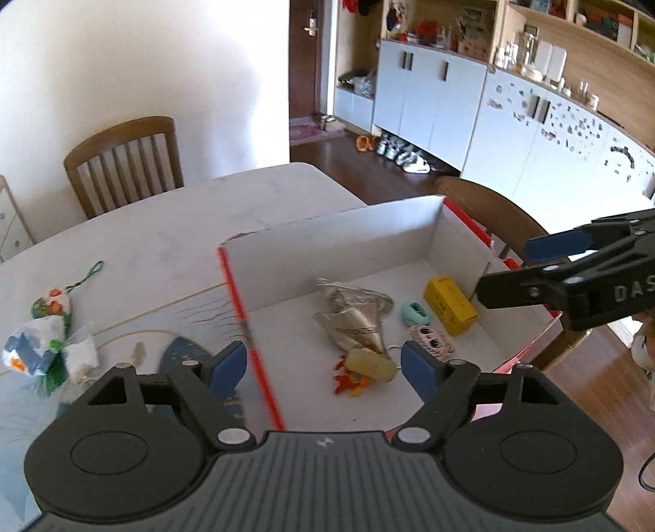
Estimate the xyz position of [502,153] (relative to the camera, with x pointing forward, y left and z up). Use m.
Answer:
(1.560, -1.102, 0.736)

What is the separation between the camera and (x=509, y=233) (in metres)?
0.53

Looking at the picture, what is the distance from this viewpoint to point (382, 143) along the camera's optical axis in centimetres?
238.7

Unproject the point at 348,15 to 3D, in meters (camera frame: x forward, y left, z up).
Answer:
(2.145, -0.228, 2.446)

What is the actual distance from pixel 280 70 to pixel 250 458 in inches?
54.40

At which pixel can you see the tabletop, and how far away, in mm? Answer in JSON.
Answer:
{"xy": [163, 228], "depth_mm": 467}

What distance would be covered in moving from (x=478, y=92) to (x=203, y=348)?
6.629 feet

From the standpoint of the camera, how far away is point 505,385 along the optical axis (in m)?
0.08

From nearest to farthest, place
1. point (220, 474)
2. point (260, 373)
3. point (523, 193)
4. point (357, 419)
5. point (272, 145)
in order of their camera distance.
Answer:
point (220, 474)
point (260, 373)
point (357, 419)
point (272, 145)
point (523, 193)

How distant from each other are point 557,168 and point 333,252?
168.2 cm

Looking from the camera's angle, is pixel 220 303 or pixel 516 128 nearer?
pixel 220 303

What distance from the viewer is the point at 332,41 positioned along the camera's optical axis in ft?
7.60

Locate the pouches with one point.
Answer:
(44, 335)

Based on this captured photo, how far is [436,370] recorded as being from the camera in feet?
0.32

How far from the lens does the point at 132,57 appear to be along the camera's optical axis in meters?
0.73

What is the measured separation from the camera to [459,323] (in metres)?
0.33

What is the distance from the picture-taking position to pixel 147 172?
1012 mm

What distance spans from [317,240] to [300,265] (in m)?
0.04

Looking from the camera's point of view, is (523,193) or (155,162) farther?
(523,193)
